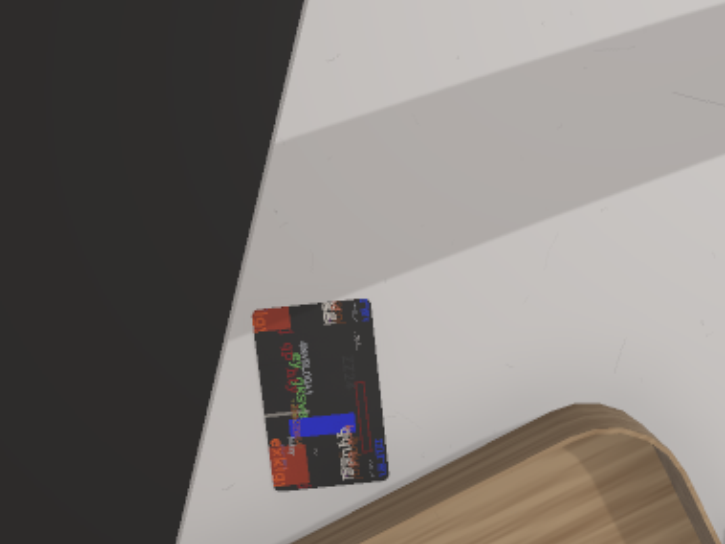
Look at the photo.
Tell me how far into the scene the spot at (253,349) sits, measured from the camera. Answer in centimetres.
Somewhere near 42.2 cm.

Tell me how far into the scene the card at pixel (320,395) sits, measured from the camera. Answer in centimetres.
Somewhere near 42.3 cm.

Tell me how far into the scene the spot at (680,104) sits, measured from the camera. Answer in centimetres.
Somewhere near 40.9 cm.

